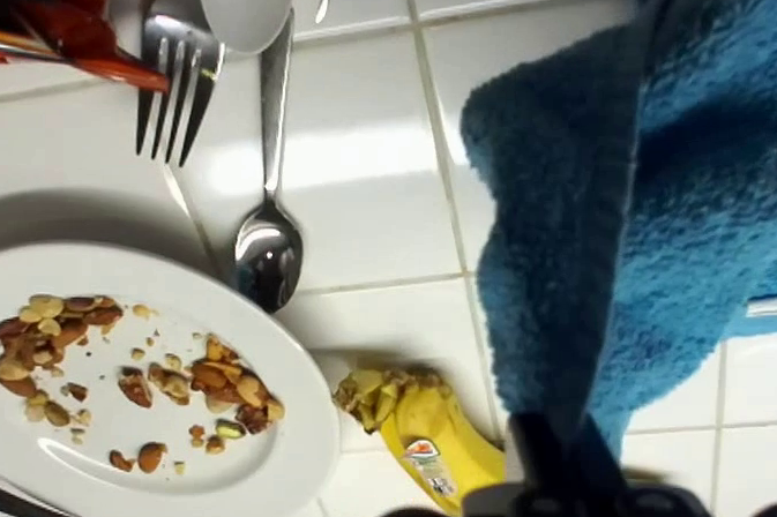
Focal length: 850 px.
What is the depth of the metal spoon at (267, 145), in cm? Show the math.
Physical size ~ 11.1 cm
Edges: (267, 49), (267, 311)
Apparent size = 311 - 49 = 262 px
Distance from the camera = focal length * physical size / apparent size = 850 * 11.1 / 262 = 36.0 cm
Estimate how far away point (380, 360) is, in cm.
41.6
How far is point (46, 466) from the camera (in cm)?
46.4
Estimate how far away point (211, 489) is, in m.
0.47
